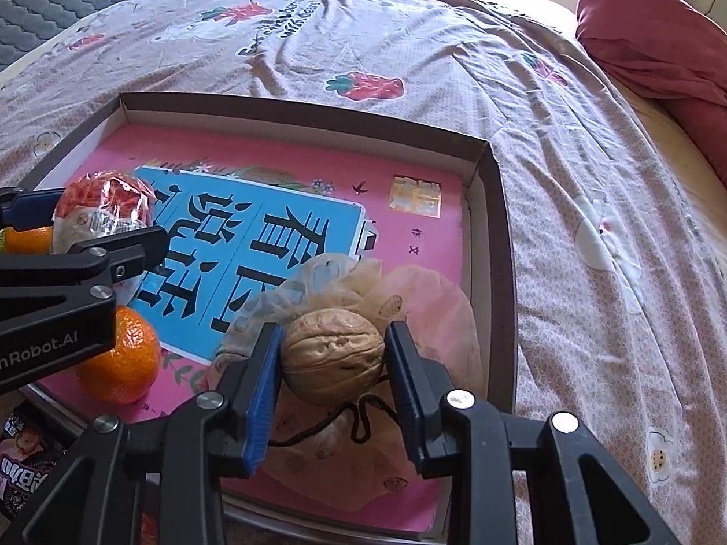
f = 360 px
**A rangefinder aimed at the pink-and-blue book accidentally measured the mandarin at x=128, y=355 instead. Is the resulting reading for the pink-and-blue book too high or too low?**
Too low

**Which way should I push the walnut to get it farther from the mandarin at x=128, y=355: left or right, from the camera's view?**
Right

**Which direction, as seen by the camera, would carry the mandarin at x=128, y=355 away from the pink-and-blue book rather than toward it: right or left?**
Left

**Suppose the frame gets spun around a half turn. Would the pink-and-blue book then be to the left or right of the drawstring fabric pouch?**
Right

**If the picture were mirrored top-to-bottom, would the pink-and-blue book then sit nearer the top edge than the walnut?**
No

